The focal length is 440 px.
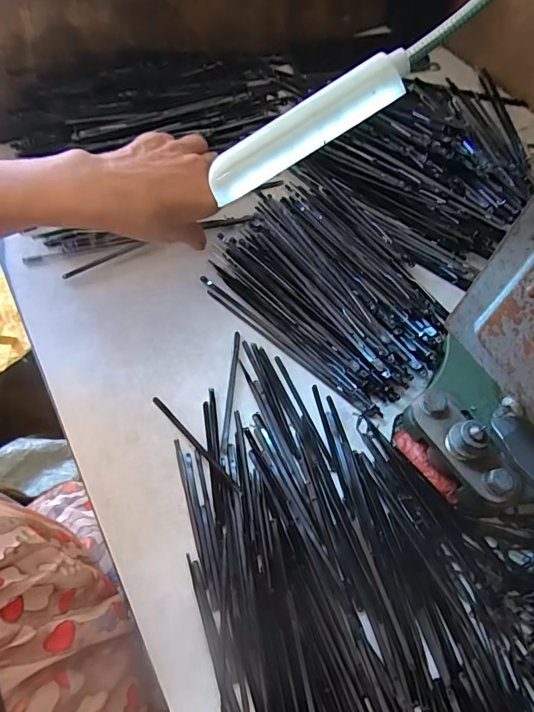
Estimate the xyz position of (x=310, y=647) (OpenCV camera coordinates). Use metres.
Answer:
(0.025, 0.170, 0.257)

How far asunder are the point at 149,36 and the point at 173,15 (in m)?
0.037

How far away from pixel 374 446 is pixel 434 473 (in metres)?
0.044

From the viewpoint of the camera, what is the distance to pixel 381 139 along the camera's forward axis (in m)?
0.450

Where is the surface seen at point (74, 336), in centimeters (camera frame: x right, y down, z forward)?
(-15.9, -1.6, 36.4)

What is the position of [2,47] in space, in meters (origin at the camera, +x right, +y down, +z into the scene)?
(-0.255, -0.297, 0.426)

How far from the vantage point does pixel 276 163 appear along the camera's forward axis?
17.7 centimetres

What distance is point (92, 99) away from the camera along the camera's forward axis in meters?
0.456

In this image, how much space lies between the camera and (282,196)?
0.433 m

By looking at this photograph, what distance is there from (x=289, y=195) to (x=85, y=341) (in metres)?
0.237

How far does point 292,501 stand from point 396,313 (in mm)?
164

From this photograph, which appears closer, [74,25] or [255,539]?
[255,539]

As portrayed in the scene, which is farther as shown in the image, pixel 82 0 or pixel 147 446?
pixel 82 0

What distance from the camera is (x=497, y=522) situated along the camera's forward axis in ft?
0.975

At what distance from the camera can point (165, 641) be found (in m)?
0.263

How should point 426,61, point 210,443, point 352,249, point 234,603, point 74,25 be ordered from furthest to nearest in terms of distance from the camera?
point 426,61 > point 74,25 > point 352,249 > point 210,443 > point 234,603

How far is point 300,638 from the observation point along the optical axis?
259 mm

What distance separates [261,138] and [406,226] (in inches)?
10.92

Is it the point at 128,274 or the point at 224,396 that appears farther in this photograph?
the point at 128,274

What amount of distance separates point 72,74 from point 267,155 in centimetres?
40.7

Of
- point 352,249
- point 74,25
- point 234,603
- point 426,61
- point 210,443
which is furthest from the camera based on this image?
point 426,61

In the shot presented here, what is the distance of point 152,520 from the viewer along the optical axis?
0.295 metres

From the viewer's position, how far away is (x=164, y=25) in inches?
20.14
